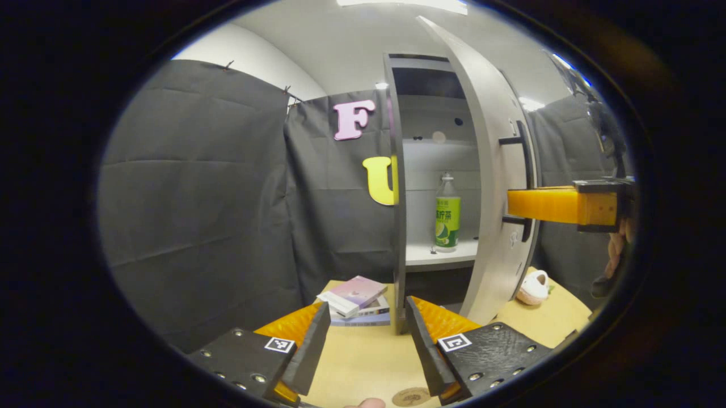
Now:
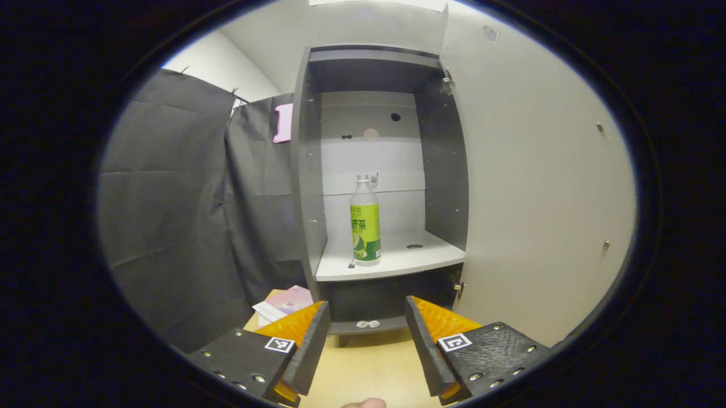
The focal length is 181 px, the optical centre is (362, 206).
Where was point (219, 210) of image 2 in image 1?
[281, 202]
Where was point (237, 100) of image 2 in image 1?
[291, 97]
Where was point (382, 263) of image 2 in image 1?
[457, 250]
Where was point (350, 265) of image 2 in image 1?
[432, 251]
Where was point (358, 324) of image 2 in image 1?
hidden
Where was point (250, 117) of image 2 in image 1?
[309, 114]
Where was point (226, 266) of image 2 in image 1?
[284, 256]
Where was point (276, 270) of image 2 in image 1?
[335, 261]
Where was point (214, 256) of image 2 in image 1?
[273, 246]
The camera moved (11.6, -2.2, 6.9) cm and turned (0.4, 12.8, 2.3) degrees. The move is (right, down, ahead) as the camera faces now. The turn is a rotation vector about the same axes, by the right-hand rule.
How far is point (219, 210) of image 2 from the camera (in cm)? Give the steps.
Match in image 1: (281, 202)
Lens distortion: too large to triangulate
Depth ≈ 76.9 cm
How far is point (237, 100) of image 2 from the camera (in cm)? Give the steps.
Match in image 1: (291, 97)
Lens distortion: too large to triangulate
Depth ≈ 91.1 cm
